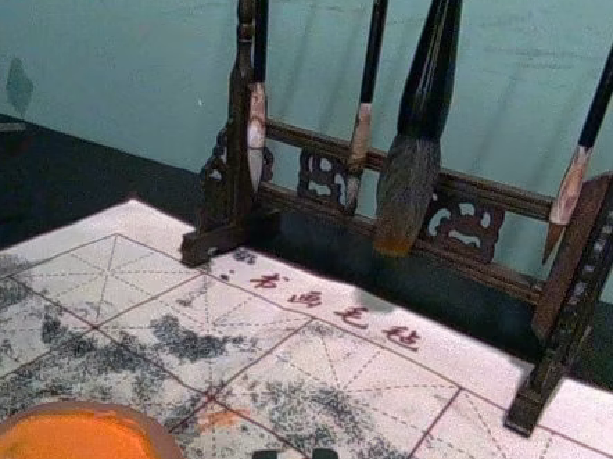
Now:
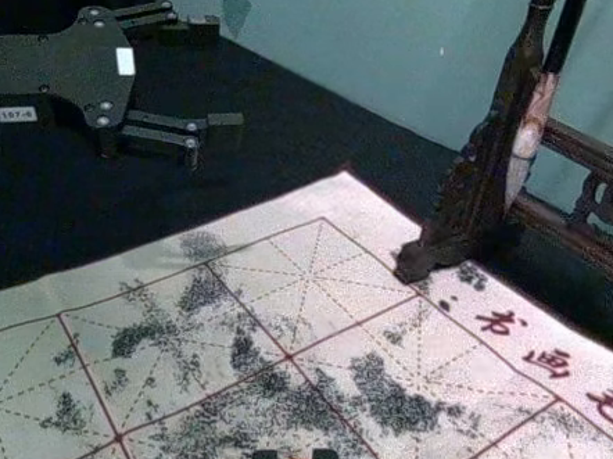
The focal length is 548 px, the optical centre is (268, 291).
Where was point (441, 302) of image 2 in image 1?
[222, 276]
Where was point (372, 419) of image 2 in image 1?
[171, 355]
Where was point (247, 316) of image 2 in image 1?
[54, 306]
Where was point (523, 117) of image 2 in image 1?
[249, 117]
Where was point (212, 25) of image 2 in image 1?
out of view
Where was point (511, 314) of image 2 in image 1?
[276, 275]
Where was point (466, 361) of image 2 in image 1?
[244, 308]
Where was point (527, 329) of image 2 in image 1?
[289, 282]
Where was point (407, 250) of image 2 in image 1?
[187, 238]
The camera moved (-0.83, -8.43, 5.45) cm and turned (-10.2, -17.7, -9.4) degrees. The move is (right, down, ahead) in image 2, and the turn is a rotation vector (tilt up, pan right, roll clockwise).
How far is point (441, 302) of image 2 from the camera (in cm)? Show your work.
In image 1: (222, 276)
Lens distortion: small
Without the rotation = (222, 276) rotated by (10.2, 17.7, 9.4) degrees = (406, 182)
Shift in y = 182 - 302 = -120 px
Pixels from centre = 182 - 291 = -109 px
Depth = (focal length × move down - pixels from centre × move ahead) / shift = (548 × (-8.43) - (-109) × 5.45) / (-120) = (-4619.64 - (-594.05)) / (-120) = -4025.59 / (-120) = 33.5 cm
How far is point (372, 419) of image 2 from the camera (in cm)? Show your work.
In image 1: (171, 355)
Lens distortion: small
Without the rotation = (171, 355) rotated by (10.2, 17.7, 9.4) degrees = (340, 254)
Shift in y = 254 - 419 = -165 px
Pixels from centre = 254 - 291 = -37 px
Depth = (focal length × move down - pixels from centre × move ahead) / shift = (548 × (-8.43) - (-37) × 5.45) / (-165) = (-4619.64 - (-201.65)) / (-165) = -4417.99 / (-165) = 26.8 cm
